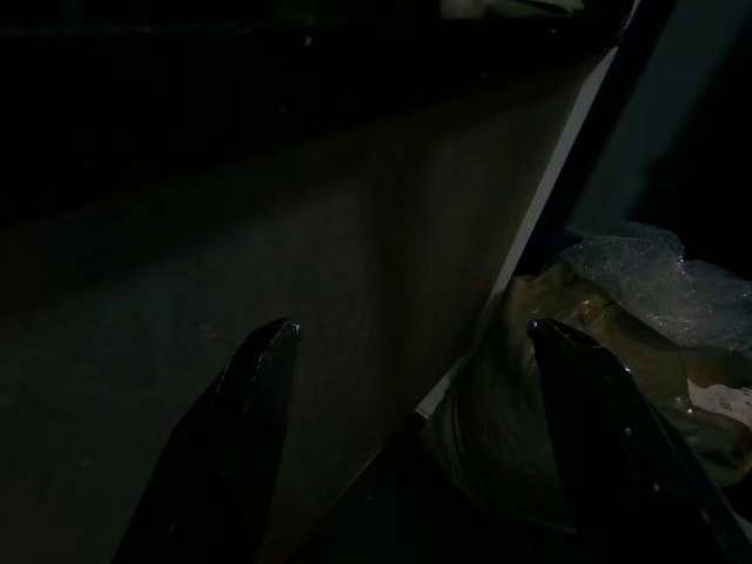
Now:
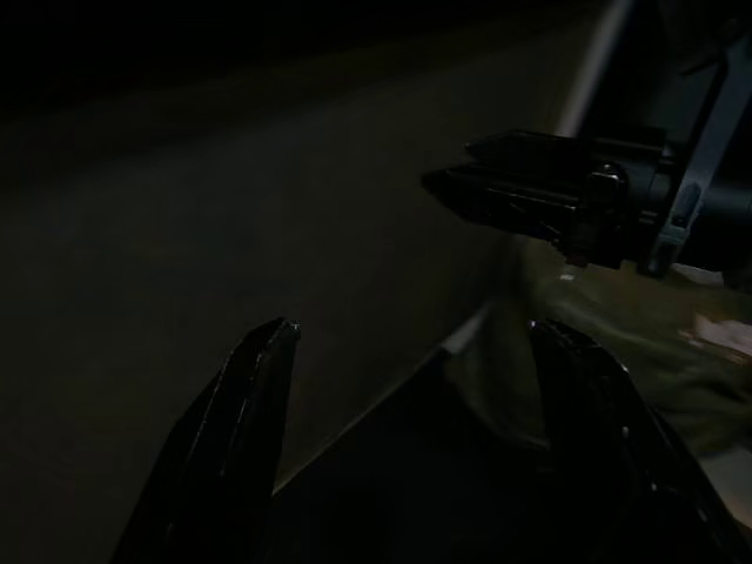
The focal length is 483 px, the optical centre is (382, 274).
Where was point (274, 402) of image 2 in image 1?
on the gripper
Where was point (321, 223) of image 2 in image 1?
[328, 311]
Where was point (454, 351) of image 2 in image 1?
[427, 417]
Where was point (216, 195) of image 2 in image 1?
[219, 299]
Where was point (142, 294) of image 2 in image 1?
[107, 444]
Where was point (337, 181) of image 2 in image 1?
[352, 260]
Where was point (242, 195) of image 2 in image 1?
[250, 294]
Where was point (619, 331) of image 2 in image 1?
hidden
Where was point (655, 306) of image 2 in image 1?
[648, 372]
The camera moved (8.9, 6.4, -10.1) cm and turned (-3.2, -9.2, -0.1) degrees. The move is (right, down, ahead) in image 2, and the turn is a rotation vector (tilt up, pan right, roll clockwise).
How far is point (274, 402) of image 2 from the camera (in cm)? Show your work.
In image 1: it moves with the camera, so can't triangulate
Depth ≈ 9.3 cm
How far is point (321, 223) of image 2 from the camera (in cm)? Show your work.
In image 1: (328, 311)
Lens distortion: small
Corrected for the turn = (328, 311) rotated by (3.2, 9.2, 0.1) degrees = (406, 284)
Parallax in x = 406 - 321 = 85 px
Pixels from centre = 406 - 382 = 24 px
Depth = (focal length × move right - pixels from centre × move ahead) / parallax = (483 × 8.9 - 24 × (-10.1)) / 85 = (4298.7 - (-242.4)) / 85 = 4541.1 / 85 = 53.4 cm
